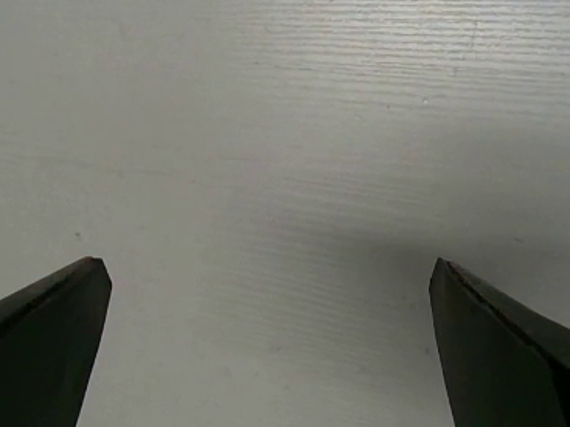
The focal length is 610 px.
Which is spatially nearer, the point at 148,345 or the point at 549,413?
the point at 549,413

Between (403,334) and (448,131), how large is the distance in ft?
0.328

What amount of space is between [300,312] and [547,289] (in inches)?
4.64

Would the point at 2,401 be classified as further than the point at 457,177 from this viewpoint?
No

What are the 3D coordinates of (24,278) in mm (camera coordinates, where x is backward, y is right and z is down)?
(-363, -155, 39)

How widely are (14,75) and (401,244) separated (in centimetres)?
23.0

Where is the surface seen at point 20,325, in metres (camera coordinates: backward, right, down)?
(-0.103, -0.045, 0.019)

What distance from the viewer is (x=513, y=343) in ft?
0.317

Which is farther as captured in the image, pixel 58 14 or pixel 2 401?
pixel 58 14

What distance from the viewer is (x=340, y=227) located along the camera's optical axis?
0.967ft

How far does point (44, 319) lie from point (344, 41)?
0.669 feet

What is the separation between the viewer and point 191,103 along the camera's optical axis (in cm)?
30.6

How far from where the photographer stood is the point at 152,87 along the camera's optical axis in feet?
1.022

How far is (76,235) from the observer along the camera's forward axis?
345 millimetres

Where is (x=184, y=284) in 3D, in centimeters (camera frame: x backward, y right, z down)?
(-32.9, -5.4, 3.8)

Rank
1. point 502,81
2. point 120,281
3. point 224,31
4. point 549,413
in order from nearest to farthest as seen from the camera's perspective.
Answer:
point 549,413
point 502,81
point 224,31
point 120,281

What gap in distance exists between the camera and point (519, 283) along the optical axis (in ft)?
0.896

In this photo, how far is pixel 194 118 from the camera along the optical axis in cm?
30.8

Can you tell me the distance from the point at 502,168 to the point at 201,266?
6.25 inches

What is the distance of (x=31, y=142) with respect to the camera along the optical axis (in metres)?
0.342

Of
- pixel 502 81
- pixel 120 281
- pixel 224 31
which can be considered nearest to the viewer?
pixel 502 81

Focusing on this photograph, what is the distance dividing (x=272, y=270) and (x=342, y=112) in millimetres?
87

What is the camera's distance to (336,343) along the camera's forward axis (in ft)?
1.009
